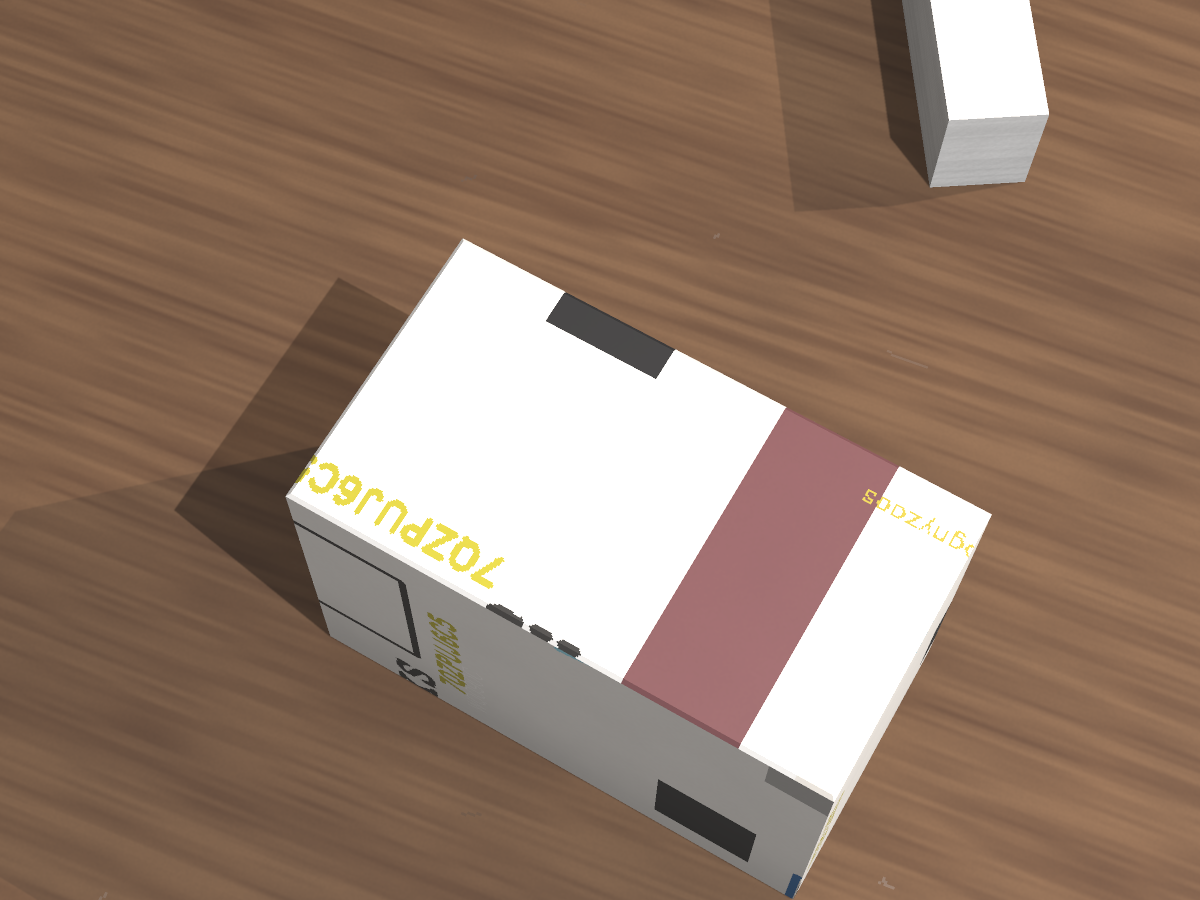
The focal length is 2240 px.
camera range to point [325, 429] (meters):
0.511
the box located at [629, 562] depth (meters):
0.410
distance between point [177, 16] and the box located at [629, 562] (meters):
0.222
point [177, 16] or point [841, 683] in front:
point [841, 683]
